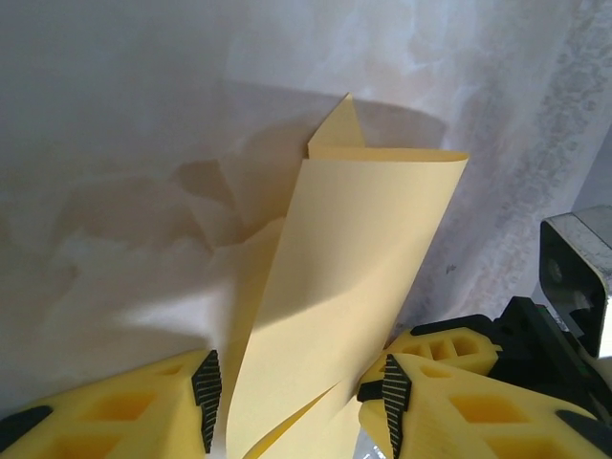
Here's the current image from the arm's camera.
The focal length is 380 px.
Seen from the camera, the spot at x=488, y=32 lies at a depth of 0.136 metres.
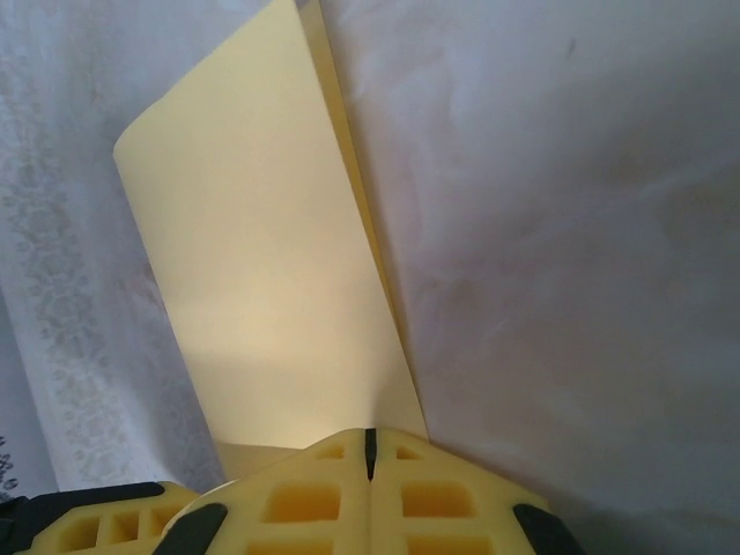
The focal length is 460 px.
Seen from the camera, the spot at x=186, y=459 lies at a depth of 0.187 metres.
